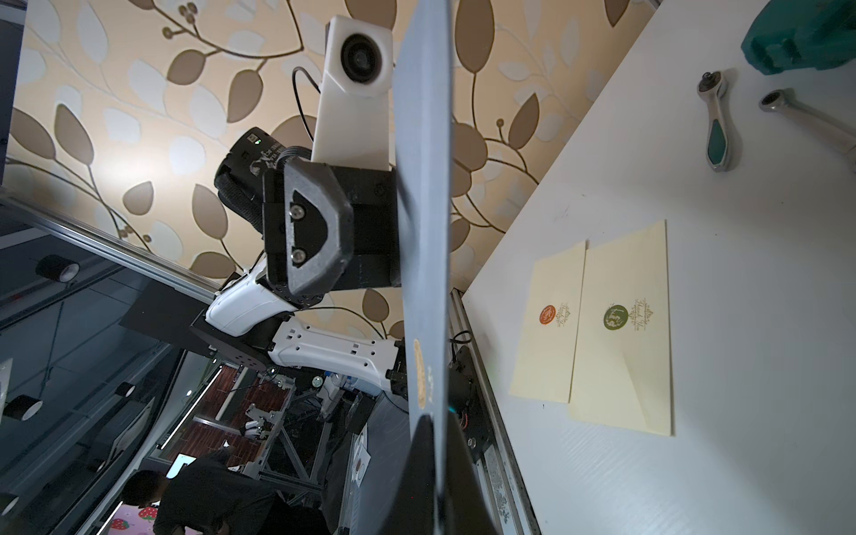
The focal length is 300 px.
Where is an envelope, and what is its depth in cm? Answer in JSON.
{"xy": [622, 361], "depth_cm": 31.9}
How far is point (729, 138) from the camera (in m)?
0.322
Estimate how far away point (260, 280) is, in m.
0.344
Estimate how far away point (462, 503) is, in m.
0.062
